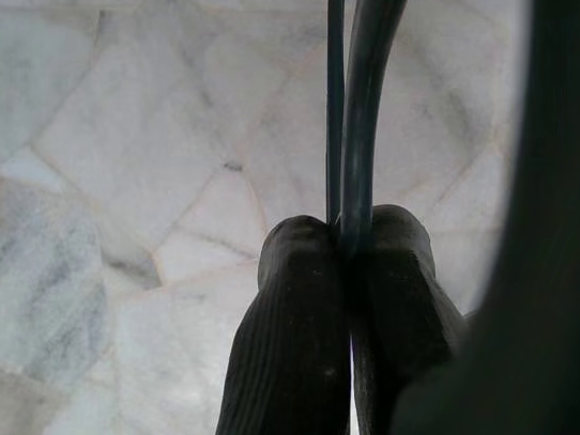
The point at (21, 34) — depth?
83.5 cm
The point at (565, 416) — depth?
6.4 cm
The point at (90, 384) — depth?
75.8 cm
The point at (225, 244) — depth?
71.9 cm
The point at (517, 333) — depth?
7.3 cm
